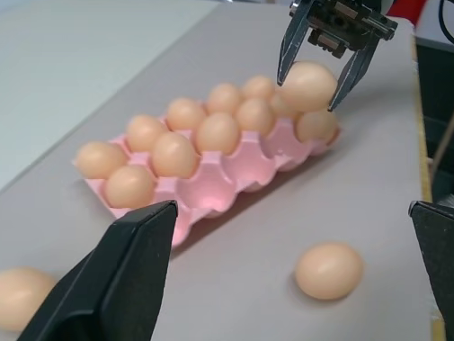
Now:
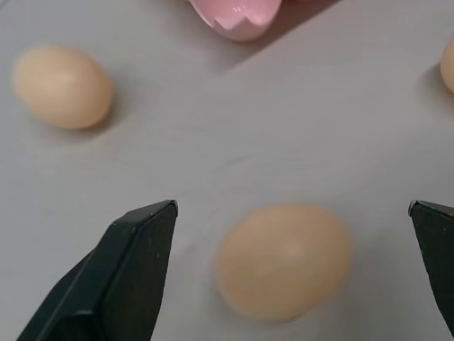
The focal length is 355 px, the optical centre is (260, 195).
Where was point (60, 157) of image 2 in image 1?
out of view
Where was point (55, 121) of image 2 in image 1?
[9, 327]
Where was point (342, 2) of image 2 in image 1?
[237, 218]
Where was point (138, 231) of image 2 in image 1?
on the gripper
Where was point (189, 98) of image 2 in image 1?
hidden
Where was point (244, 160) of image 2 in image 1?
out of view
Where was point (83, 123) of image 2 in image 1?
hidden
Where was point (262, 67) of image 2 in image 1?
[176, 272]
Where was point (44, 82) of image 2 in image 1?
[6, 299]
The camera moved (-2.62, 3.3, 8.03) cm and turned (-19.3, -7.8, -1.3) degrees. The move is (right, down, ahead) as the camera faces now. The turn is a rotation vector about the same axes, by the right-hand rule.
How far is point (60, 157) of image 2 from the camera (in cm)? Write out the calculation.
In image 1: out of view, so can't triangulate
Depth by eye ≈ 17.0 cm
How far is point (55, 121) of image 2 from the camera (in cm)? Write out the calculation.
In image 1: (9, 327)
Lens distortion: small
Corrected for the turn = (9, 327) rotated by (19.3, 7.8, 1.3) degrees = (86, 192)
Shift in y = 192 − 121 = 71 px
Pixels from centre = 192 − 195 = -3 px
Depth = (focal length × move down − pixels from centre × move ahead) / shift = (355 × 3.3 − (-3) × 8.03) / 71 = (1171.5 − (-24.09)) / 71 = 1195.59 / 71 = 16.8 cm
